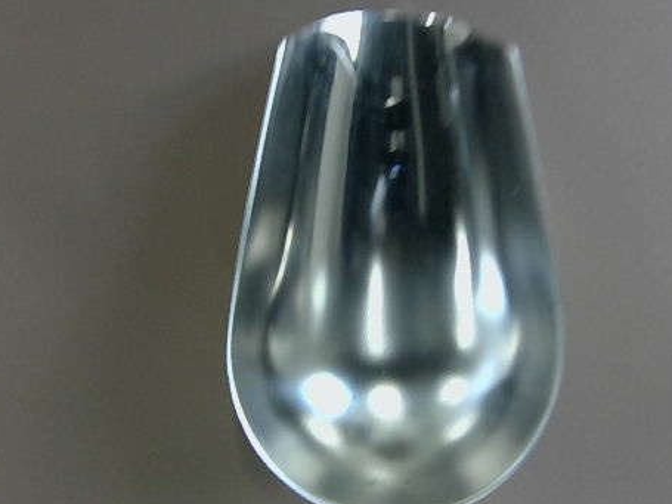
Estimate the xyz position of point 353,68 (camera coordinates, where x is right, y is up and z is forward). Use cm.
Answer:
(0.5, 5.2, 19.0)

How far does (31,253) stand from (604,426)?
0.196 m

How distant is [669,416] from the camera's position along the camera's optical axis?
0.756ft

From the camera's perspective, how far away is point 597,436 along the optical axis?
232mm

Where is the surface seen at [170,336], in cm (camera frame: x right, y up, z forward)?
(-5.3, -2.7, 22.4)

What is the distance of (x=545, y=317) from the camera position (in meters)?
0.197

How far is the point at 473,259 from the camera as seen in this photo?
0.190m

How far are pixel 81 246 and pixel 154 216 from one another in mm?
25

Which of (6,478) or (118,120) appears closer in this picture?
(118,120)

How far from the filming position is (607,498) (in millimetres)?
237

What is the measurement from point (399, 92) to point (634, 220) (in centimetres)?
8.9

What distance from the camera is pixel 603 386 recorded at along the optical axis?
22.8 cm

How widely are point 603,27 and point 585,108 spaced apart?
0.081 feet

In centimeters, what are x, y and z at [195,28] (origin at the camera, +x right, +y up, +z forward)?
(-4.2, 6.6, 20.2)

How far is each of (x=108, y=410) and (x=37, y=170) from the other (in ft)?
0.264

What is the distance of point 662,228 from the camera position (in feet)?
0.706

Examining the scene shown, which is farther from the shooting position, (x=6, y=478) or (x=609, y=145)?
(x=6, y=478)

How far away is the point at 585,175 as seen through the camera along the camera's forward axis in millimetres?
211

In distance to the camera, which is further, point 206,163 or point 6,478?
point 6,478

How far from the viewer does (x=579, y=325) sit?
0.223m

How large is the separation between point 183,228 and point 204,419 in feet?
0.211
